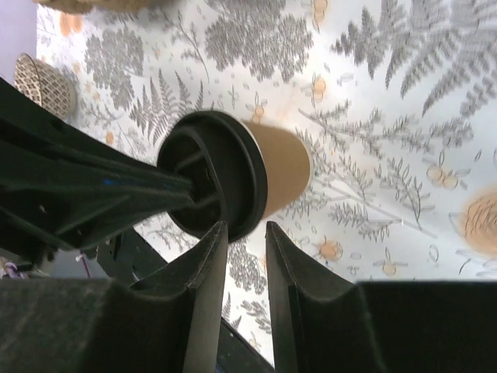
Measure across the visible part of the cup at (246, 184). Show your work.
Actual size ≈ 10.7 cm
Endpoints: (158, 160), (297, 198)
Size in pixels = √((297 - 158)² + (198 - 160)²) = 144 px
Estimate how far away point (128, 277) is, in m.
0.478
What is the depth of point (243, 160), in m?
0.174
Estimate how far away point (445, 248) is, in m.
0.202
